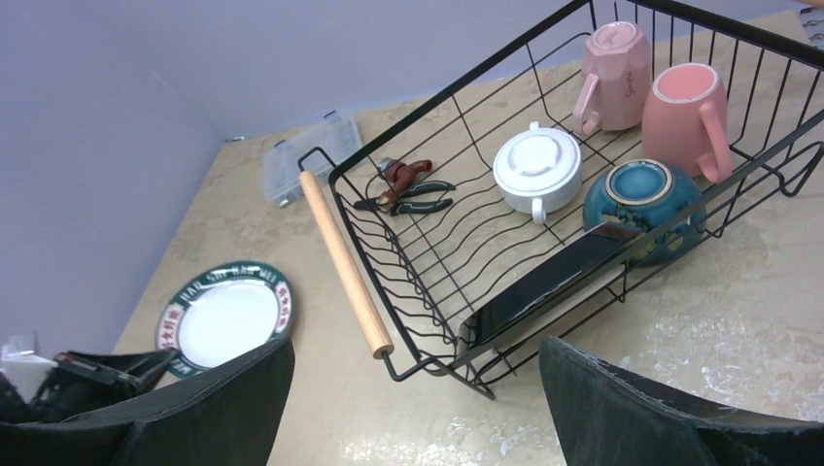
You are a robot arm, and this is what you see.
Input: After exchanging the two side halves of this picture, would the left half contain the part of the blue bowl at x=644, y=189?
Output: yes
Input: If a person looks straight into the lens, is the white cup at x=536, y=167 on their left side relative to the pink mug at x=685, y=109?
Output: no
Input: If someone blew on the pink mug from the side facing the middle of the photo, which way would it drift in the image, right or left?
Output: right
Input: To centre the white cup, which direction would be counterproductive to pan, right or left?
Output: left
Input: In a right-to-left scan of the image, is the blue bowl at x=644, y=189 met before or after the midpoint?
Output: before
